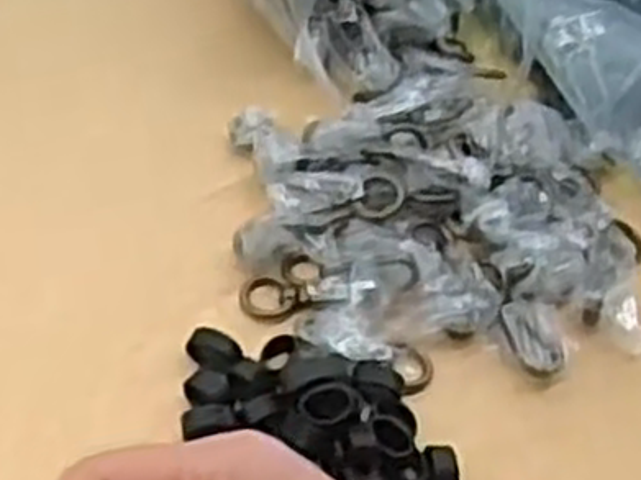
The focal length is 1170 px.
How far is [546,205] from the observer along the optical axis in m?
0.537

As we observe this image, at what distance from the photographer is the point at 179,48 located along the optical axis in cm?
59.7

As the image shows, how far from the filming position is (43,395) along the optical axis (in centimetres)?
45.0

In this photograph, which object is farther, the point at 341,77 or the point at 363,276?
the point at 341,77

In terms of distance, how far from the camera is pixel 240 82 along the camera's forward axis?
58.5 cm

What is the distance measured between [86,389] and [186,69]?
0.200 metres

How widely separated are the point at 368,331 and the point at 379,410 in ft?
0.102

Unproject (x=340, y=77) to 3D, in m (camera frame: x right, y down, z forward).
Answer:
(0.010, -0.082, 0.592)

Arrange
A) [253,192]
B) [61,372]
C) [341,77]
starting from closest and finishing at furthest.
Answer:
[61,372]
[253,192]
[341,77]

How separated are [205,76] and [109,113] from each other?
0.054m

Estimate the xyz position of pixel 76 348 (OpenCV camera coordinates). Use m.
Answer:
(-0.098, 0.044, 0.467)

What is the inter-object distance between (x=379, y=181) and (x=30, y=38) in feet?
0.663

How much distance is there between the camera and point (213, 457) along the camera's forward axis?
0.321 meters

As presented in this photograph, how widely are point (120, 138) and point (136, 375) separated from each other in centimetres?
14.3

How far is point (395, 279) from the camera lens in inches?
19.66

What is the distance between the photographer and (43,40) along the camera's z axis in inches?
23.18

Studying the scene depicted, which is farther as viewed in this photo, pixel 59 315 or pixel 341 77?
pixel 341 77

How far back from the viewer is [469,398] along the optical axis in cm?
48.3

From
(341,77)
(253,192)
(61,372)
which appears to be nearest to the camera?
(61,372)

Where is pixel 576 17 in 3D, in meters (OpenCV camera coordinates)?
(0.129, -0.113, 0.603)

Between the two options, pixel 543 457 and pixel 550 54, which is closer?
pixel 543 457

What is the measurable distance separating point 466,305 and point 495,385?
36mm

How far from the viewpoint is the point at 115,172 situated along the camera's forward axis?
53.8 cm
